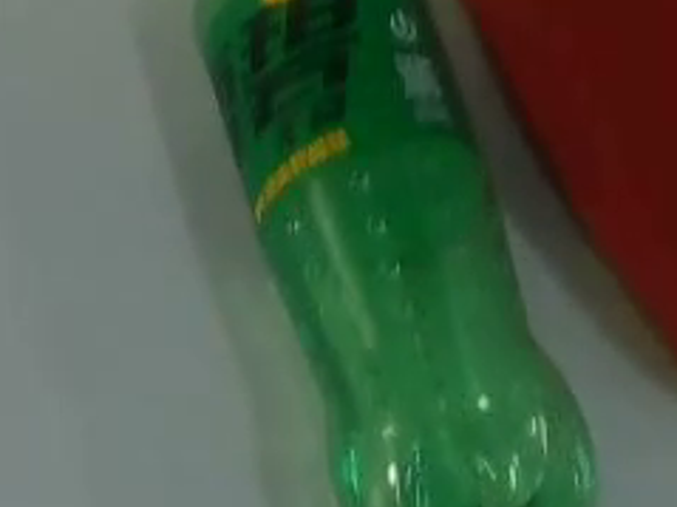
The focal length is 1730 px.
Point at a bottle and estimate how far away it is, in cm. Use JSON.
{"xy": [460, 440], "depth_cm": 41.0}
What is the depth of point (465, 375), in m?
0.414
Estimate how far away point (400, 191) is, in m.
0.424
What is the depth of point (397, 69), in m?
0.433
